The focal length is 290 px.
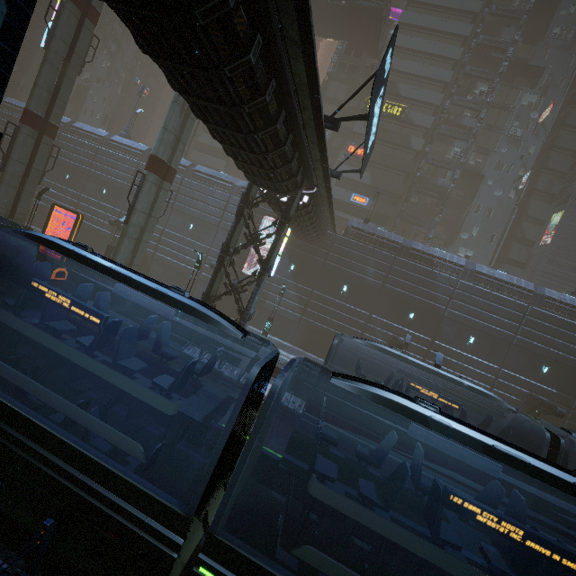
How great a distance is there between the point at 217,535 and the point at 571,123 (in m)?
55.8

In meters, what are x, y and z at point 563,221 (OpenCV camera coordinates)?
(32.95, -7.90, 34.41)

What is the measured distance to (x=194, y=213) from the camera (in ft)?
103

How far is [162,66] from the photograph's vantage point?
24.3 feet

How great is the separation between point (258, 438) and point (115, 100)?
67357 mm

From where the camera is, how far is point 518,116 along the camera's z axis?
37.0 m

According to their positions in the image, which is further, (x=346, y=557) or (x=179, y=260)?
(x=179, y=260)

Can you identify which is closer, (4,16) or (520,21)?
(4,16)

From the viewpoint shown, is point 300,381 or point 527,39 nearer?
point 300,381

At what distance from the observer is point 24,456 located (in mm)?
5438

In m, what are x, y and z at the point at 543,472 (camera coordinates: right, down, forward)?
(4.22, 3.06, 4.76)

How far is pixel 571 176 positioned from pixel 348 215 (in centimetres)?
2776

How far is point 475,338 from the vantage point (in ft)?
85.3

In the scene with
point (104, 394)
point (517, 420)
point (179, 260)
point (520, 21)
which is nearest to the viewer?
point (104, 394)

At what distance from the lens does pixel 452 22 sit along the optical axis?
36.1 metres

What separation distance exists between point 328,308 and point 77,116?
61.6 metres

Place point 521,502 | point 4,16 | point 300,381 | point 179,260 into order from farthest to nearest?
point 179,260 → point 300,381 → point 521,502 → point 4,16

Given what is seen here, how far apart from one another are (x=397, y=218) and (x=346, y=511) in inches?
1480

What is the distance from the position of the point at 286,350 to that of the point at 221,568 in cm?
2158

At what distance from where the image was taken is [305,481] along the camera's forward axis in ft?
16.5

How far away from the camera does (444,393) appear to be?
2633 centimetres

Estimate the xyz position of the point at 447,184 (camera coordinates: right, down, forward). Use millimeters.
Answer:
(21286, -13851, 38375)

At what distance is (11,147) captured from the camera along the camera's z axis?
66.0 feet
